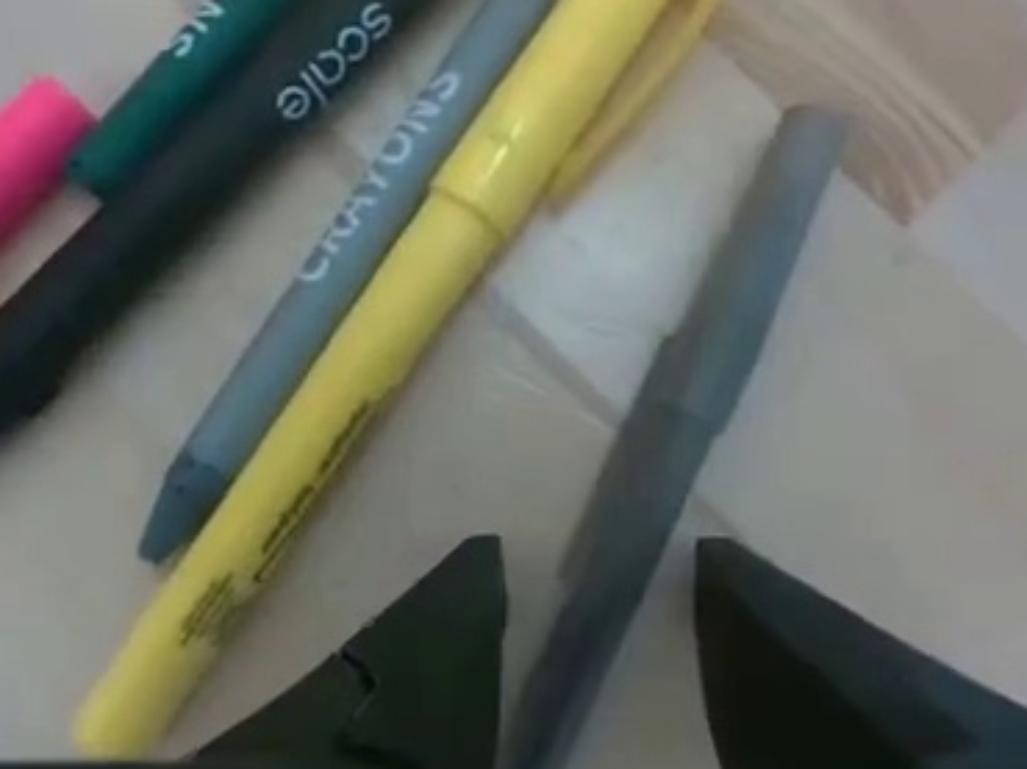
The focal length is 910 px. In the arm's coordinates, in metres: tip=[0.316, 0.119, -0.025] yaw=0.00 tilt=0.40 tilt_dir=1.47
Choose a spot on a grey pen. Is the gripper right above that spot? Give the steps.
Grey pen: at (689, 390)
Going straight down, the gripper lands at: (600, 576)
Offset right in the image ≈ 0.009 m
Offset up in the image ≈ 0.022 m
Image right, in the arm's axes = (cos(yaw), sin(yaw)) = (cos(0.00), sin(0.00)) = (1.000, 0.000)
Image up, in the arm's axes = (-sin(yaw), cos(yaw)) = (0.000, 1.000)
Move = offset right × image right + offset up × image up = 0.009 × (1.000, 0.000) + 0.022 × (0.000, 1.000) = (0.009, 0.022) m
New position = tip + move = (0.316, 0.119) + (0.009, 0.022) = (0.325, 0.141) m
Length of the move = √(0.009² + 0.022²) = 0.024 m
Lined up (within 0.02 m)? 0.024 ≥ 0.02, so no
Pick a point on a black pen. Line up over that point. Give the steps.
Black pen: at (151, 251)
Going straight down, the gripper lands at: (600, 576)
Offset right in the image ≈ -0.051 m
Offset up in the image ≈ 0.036 m
Image right, in the arm's axes = (cos(yaw), sin(yaw)) = (cos(0.00), sin(0.00)) = (1.000, 0.000)
Image up, in the arm's axes = (-sin(yaw), cos(yaw)) = (0.000, 1.000)
Move = offset right × image right + offset up × image up = -0.051 × (1.000, 0.000) + 0.036 × (0.000, 1.000) = (-0.051, 0.036) m
New position = tip + move = (0.316, 0.119) + (-0.051, 0.036) = (0.265, 0.155) m
Length of the move = √((-0.051)² + 0.036²) = 0.062 m
Lined up to begin with (within 0.02 m)? 0.062 ≥ 0.02, so no
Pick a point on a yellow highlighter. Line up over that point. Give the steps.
Yellow highlighter: at (428, 281)
Going straight down, the gripper lands at: (600, 576)
Offset right in the image ≈ -0.020 m
Offset up in the image ≈ 0.033 m
Image right, in the arm's axes = (cos(yaw), sin(yaw)) = (cos(0.00), sin(0.00)) = (1.000, 0.000)
Image up, in the arm's axes = (-sin(yaw), cos(yaw)) = (0.000, 1.000)
Move = offset right × image right + offset up × image up = -0.020 × (1.000, 0.000) + 0.033 × (0.000, 1.000) = (-0.020, 0.033) m
New position = tip + move = (0.316, 0.119) + (-0.020, 0.033) = (0.296, 0.152) m
Length of the move = √((-0.020)² + 0.033²) = 0.039 m
Lined up to begin with (within 0.02 m)? 0.039 ≥ 0.02, so no
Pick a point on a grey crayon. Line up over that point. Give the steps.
Grey crayon: at (373, 251)
Going straight down, the gripper lands at: (600, 576)
Offset right in the image ≈ -0.026 m
Offset up in the image ≈ 0.036 m
Image right, in the arm's axes = (cos(yaw), sin(yaw)) = (cos(0.00), sin(0.00)) = (1.000, 0.000)
Image up, in the arm's axes = (-sin(yaw), cos(yaw)) = (0.000, 1.000)
Move = offset right × image right + offset up × image up = -0.026 × (1.000, 0.000) + 0.036 × (0.000, 1.000) = (-0.026, 0.036) m
New position = tip + move = (0.316, 0.119) + (-0.026, 0.036) = (0.290, 0.155) m
Length of the move = √((-0.026)² + 0.036²) = 0.044 m
Lined up to begin with (within 0.02 m)? 0.044 ≥ 0.02, so no
